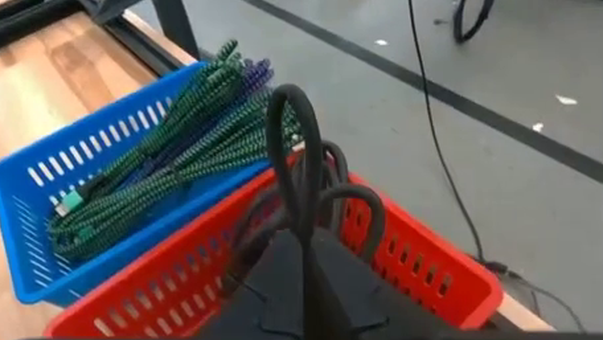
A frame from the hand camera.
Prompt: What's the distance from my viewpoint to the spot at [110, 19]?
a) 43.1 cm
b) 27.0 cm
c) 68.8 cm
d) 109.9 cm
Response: a

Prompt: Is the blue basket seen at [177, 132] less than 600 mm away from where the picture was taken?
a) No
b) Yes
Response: b

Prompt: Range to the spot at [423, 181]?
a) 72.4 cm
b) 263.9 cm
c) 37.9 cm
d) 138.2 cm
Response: d

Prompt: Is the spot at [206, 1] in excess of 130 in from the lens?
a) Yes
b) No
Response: b

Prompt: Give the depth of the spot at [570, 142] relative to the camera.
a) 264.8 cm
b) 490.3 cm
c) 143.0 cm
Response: c

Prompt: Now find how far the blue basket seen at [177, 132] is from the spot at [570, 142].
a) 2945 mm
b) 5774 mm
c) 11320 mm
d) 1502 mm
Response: d

